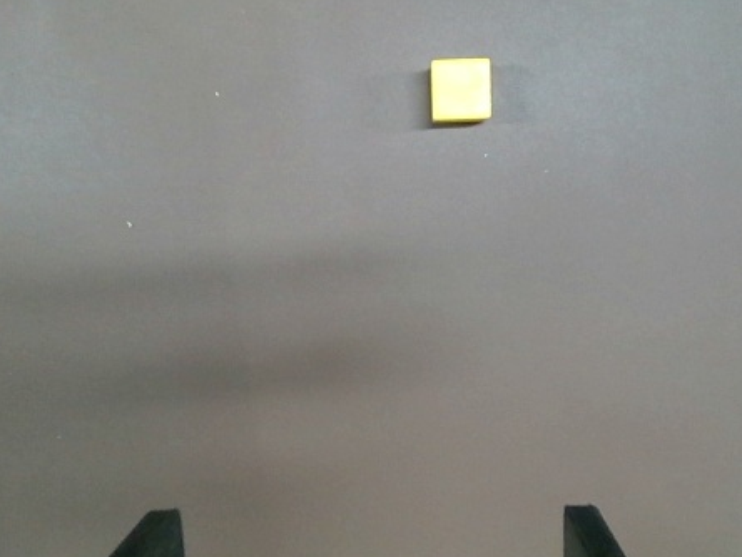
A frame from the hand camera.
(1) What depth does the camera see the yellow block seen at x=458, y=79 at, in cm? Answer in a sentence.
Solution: From the lens, the yellow block seen at x=458, y=79 is about 55.5 centimeters away.
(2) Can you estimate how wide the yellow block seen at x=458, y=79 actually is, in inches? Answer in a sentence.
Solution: The span of the yellow block seen at x=458, y=79 from edge to edge is 2.0 inches.
